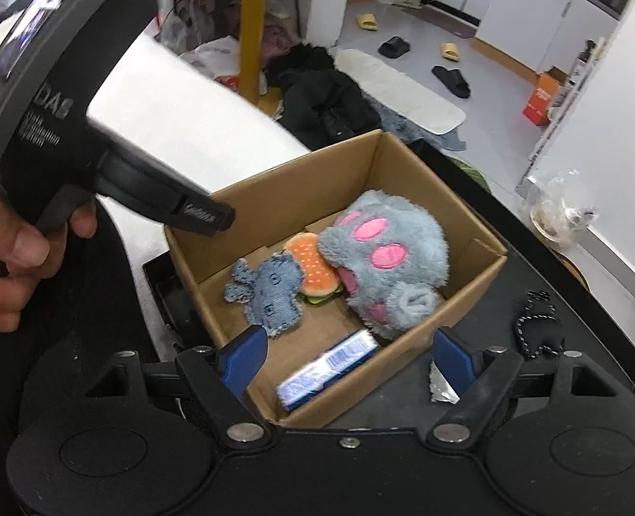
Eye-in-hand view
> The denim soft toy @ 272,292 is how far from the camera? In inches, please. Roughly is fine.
~11 inches
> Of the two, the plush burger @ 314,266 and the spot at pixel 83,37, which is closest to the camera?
the spot at pixel 83,37
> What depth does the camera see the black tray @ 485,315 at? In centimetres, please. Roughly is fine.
~31 centimetres
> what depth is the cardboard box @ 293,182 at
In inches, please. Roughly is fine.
~10 inches
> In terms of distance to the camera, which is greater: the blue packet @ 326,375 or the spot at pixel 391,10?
the spot at pixel 391,10
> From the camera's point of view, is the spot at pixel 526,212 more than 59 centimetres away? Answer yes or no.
yes
